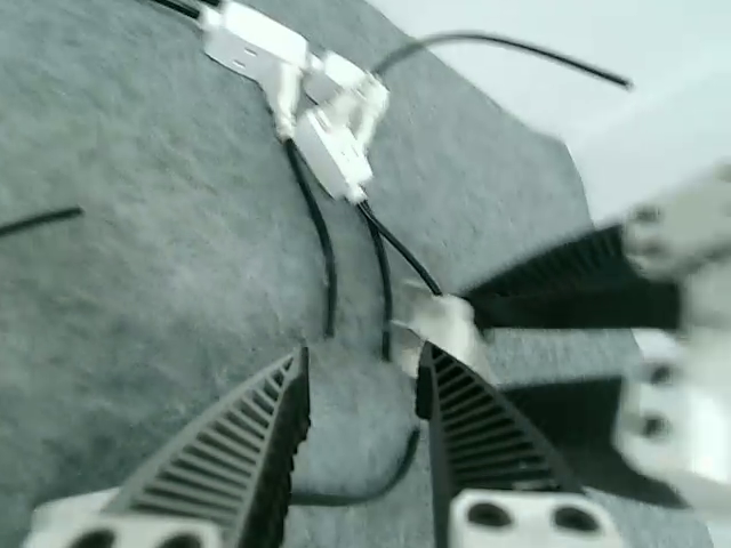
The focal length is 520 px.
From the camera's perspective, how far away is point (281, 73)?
20.7cm

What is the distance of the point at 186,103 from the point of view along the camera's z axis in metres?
0.189

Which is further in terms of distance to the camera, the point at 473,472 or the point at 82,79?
the point at 82,79

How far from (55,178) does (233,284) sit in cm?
6.4

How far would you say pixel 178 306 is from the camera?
172 mm

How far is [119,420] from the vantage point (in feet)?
0.504

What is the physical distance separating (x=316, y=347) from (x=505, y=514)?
13.6 cm

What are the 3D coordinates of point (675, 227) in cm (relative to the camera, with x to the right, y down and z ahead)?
(7.5, -1.0, 12.2)

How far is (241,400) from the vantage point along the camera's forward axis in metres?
0.103

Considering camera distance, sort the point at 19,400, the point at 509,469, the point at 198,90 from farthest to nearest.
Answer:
the point at 198,90 → the point at 19,400 → the point at 509,469

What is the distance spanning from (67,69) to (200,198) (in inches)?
2.18

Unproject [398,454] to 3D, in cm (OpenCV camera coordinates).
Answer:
(1.8, 7.7, 21.9)

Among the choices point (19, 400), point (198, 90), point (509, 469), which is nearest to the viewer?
point (509, 469)

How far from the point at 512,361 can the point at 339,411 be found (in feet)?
0.434

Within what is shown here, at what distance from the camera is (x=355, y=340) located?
0.712ft

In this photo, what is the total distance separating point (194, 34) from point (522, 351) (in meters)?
0.234

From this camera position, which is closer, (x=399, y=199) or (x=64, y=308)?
(x=64, y=308)

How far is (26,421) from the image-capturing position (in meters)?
0.139

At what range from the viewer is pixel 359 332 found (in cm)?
22.0

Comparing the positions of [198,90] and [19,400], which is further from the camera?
[198,90]

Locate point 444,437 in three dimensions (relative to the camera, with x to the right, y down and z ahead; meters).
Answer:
(0.016, 0.030, 0.093)

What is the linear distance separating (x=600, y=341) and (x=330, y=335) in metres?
0.254

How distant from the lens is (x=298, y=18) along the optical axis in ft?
0.772
